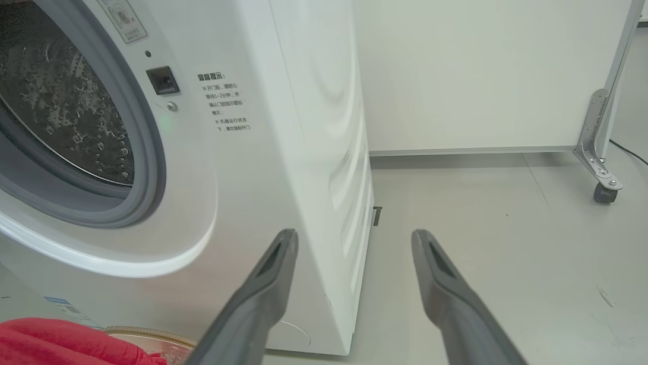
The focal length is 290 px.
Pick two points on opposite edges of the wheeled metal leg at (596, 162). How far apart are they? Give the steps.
Physical size ≈ 24.4 cm
Edges: (588, 105), (603, 202)
Size in the image = sqrt((603 - 588)^2 + (202 - 105)^2) = 98 px
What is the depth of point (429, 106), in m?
0.768
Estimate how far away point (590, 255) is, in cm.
57.8
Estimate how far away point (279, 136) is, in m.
0.231
